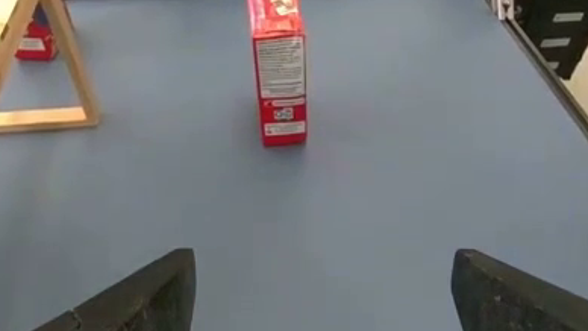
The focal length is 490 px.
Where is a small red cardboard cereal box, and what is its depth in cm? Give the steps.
Pixel: (272, 3)
Endpoints: (254, 69), (305, 63)
Span in the image = √((305 - 254)² + (69 - 63)²) = 51 px
Real span ≈ 4.1 cm
Distance = focal length · real span / span in the image = 490 · 4.1 / 51 = 39.4 cm
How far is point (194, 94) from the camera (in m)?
0.51
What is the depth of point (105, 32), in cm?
57.8
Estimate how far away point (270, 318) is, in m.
0.35
